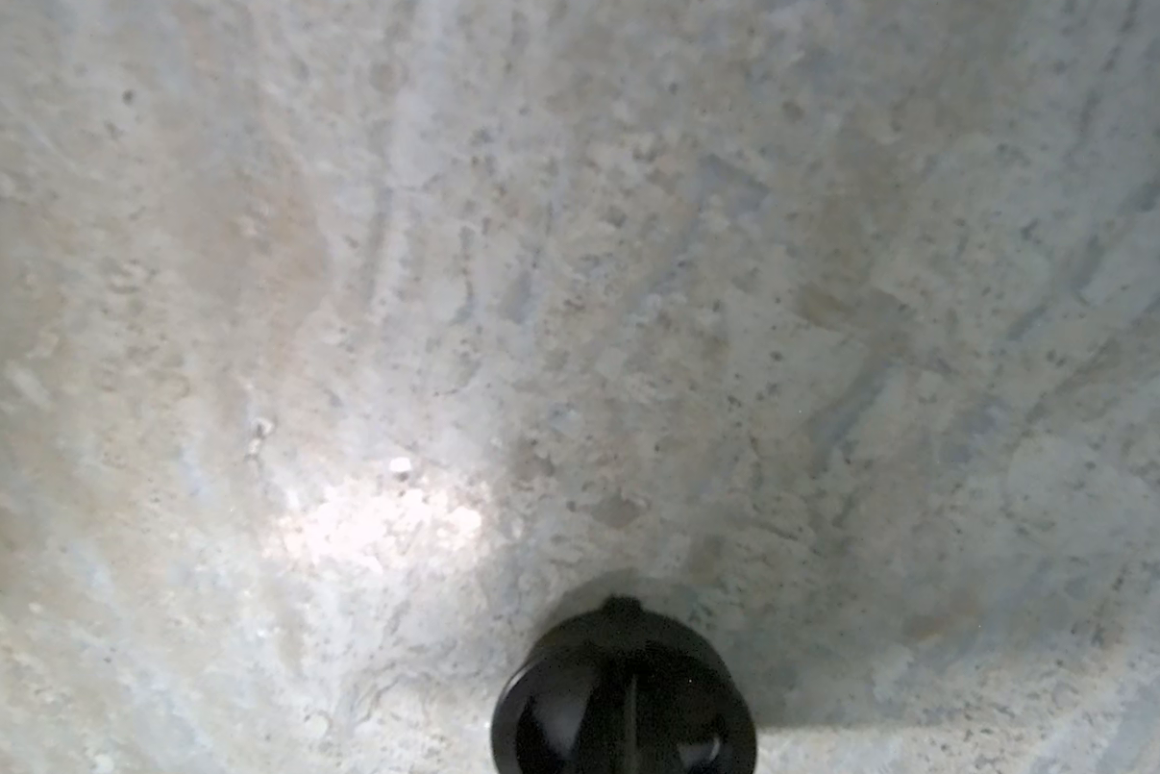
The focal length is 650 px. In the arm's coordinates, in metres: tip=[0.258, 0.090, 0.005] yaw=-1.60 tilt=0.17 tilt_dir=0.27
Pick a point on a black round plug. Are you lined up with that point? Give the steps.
Black round plug: pixel (530, 734)
Where the gripper would land: (614, 704)
Offset right in the image ~ -0.012 m
Offset up in the image ~ -0.001 m
Image right, in the arm's axes = (cos(yaw), sin(yaw)) = (cos(-1.60), sin(-1.60)) = (-0.029, -1.000)
Image up, in the arm's axes = (-sin(yaw), cos(yaw)) = (1.000, -0.029)
Move = offset right * image right + offset up * image up = -0.012 * (-0.029, -1.000) + (-0.001) * (1.000, -0.029) = (-0.001, 0.012) m
Target = tip + move = (0.258, 0.090) + (-0.001, 0.012) = (0.257, 0.102) m
Length of the move = sqrt((-0.001)**2 + 0.012**2) = 0.012 m
Lined up (within 0.02 m)? 0.012 < 0.02, so yes
